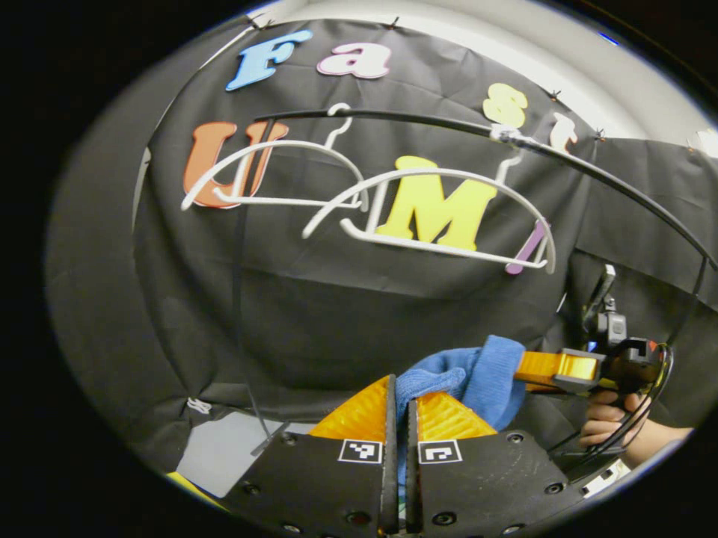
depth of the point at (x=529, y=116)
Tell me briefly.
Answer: Looks like 498 millimetres.
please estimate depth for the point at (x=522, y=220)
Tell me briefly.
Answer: Looks like 636 millimetres.
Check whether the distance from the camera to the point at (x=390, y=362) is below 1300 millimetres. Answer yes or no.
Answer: yes
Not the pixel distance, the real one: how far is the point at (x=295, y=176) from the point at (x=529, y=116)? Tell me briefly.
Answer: approx 805 millimetres
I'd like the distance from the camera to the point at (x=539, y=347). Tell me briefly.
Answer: The depth is 639 millimetres.
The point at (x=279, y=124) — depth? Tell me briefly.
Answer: Its depth is about 487 millimetres.
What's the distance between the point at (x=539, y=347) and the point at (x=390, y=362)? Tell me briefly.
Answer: It's about 564 millimetres.
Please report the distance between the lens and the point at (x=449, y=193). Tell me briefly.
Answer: 585 millimetres or so.
